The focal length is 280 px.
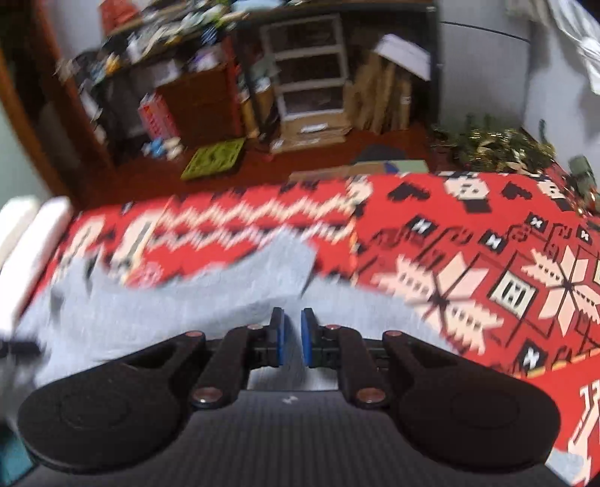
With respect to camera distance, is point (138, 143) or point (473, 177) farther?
point (138, 143)

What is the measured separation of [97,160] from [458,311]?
2.705 meters

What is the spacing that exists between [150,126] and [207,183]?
931 millimetres

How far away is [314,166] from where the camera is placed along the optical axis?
1.250 meters

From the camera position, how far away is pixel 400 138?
4.217 ft

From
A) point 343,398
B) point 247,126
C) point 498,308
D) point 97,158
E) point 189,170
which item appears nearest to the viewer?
point 343,398

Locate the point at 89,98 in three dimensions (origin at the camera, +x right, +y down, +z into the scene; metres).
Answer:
(-1.368, -1.010, 1.325)

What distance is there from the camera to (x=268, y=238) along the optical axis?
9.86 inches

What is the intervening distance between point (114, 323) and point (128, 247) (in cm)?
11.4

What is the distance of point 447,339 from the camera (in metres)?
0.151

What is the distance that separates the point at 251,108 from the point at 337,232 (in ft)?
4.479

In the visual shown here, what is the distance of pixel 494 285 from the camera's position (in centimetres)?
16.5

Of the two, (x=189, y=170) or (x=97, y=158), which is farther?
(x=97, y=158)

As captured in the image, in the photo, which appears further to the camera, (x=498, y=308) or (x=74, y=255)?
(x=74, y=255)

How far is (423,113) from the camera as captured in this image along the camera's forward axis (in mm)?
1294

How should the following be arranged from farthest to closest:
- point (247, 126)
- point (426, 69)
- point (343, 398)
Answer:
point (247, 126), point (426, 69), point (343, 398)

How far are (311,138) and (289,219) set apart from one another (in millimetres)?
1270

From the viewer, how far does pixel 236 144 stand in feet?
4.745

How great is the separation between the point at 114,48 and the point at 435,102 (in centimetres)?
204.8

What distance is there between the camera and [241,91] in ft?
4.457

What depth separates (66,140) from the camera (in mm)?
1963

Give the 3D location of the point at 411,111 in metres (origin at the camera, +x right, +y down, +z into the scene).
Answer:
(0.679, -0.748, 1.312)

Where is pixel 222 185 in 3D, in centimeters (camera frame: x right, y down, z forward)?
(-31.8, -29.2, 128.6)
